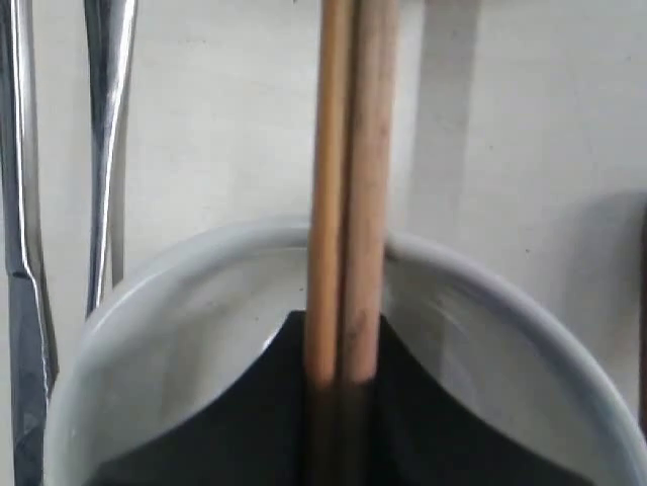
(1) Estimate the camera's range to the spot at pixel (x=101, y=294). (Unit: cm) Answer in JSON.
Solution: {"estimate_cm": 17.1}
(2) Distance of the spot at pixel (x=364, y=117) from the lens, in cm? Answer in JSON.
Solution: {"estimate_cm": 8.5}
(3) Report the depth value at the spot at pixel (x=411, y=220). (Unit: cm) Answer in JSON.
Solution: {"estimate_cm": 14.2}
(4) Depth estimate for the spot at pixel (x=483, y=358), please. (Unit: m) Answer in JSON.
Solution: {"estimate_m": 0.136}
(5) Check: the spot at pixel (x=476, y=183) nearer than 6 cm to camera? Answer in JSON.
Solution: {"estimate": false}
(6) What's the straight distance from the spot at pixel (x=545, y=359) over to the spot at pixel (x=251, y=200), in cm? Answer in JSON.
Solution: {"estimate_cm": 9.4}
